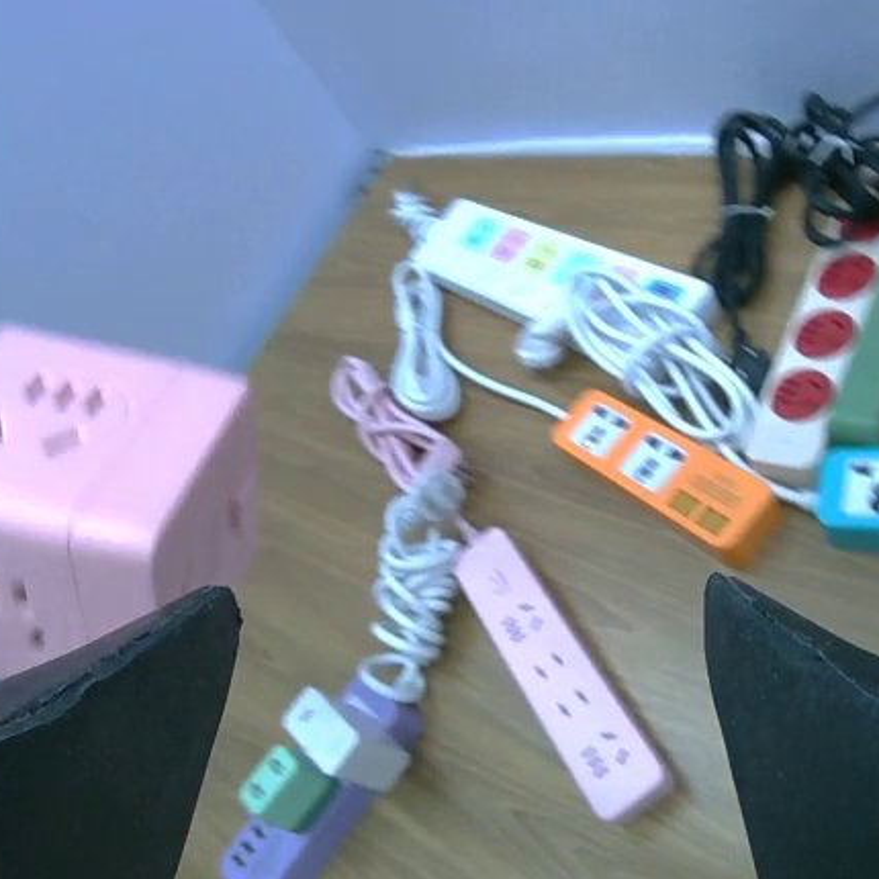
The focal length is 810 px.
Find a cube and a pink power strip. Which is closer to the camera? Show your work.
Cube: at (58, 487), depth: about 15.3 cm
Pink power strip: at (608, 757), depth: about 43.7 cm
Compare the depths: 15.3 < 43.7
Closer to the camera: cube
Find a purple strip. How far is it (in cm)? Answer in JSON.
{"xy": [272, 865], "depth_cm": 50.8}
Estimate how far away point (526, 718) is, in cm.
50.4
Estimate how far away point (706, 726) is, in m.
0.448
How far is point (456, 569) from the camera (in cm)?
54.3
